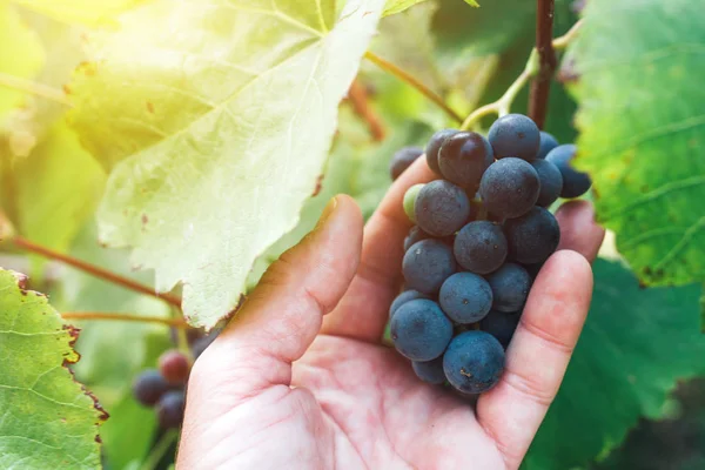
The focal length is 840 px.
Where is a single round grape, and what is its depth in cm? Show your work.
Position in the image: (421, 330)
Edge pixels: (405, 303), (435, 357)
Size in pixels = √((435 - 405)² + (357 - 303)²) = 62 px
Physical size ≈ 1.7 cm
Depth = focal length × physical size / size in pixels = 840 × 1.7 / 62 = 23.0 cm
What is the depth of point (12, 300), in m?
0.223
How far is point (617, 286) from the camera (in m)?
0.297
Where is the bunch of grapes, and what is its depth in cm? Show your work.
Position in the image: (476, 246)
Edge pixels: (434, 382), (518, 114)
Size in pixels = √((518 - 434)² + (382 - 114)²) = 281 px
Physical size ≈ 7.7 cm
Depth = focal length × physical size / size in pixels = 840 × 7.7 / 281 = 23.0 cm
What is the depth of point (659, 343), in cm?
29.3
